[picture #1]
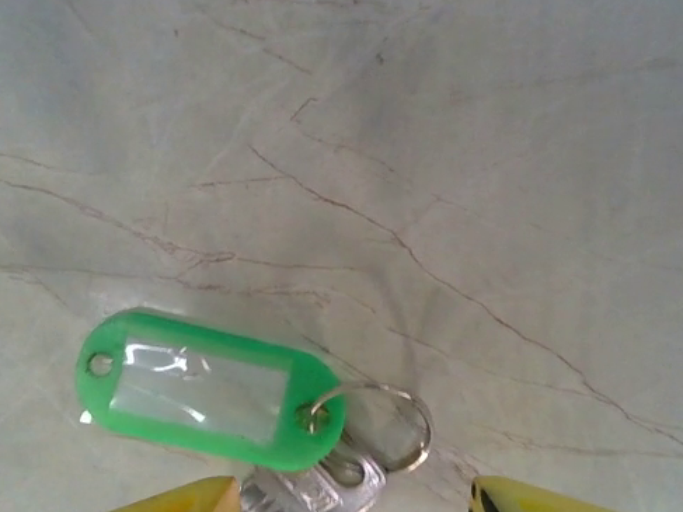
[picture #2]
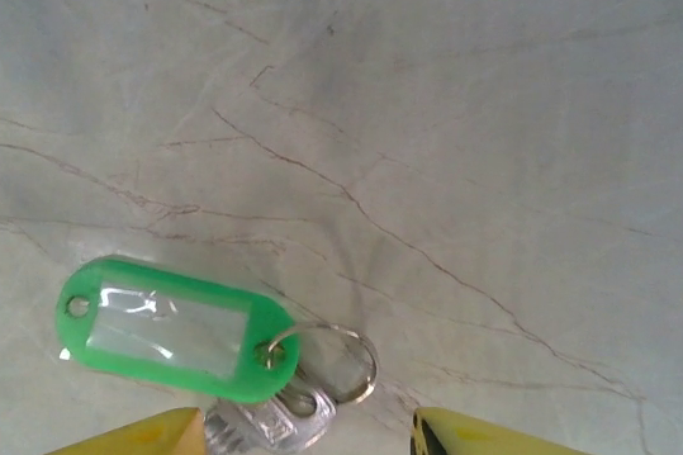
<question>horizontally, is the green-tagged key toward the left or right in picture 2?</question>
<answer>left</answer>
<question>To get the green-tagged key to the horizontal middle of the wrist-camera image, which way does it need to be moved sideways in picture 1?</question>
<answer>right</answer>
